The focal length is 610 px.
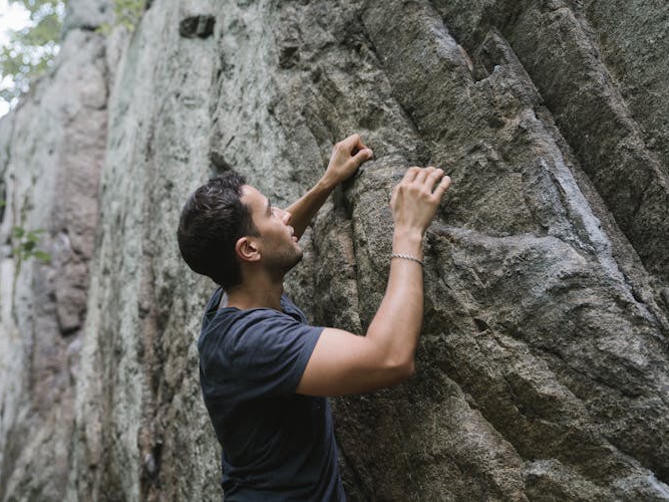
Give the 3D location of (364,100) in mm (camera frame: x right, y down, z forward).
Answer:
(179, -891, 3605)

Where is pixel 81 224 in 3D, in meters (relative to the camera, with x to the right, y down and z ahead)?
(-3.70, -0.39, 8.89)

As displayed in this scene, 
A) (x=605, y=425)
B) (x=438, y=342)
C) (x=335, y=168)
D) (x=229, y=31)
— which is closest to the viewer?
(x=605, y=425)

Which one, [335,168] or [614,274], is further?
[335,168]

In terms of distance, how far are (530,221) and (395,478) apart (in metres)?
1.45

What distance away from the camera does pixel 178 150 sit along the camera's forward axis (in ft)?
18.1

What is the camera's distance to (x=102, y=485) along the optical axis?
6.13 meters

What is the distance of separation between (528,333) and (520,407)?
1.04 ft

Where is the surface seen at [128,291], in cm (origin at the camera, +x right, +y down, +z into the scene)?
(-210, 41, 619)

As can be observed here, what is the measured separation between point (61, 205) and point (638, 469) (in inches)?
337

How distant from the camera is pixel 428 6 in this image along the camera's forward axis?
3.47m

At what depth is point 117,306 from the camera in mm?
6545

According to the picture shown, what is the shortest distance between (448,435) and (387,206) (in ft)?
3.89

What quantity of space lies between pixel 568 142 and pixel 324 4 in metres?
2.00

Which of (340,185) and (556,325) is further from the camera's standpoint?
(340,185)

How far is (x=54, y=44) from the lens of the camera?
38.2ft

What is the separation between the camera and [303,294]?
3.83 meters

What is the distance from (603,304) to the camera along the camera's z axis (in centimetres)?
246

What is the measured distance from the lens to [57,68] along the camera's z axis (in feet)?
34.2

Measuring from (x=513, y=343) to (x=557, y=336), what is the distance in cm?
20

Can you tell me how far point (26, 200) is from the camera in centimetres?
1006

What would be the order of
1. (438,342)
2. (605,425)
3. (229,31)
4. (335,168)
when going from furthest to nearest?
(229,31) > (335,168) > (438,342) > (605,425)

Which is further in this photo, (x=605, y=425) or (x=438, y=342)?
(x=438, y=342)
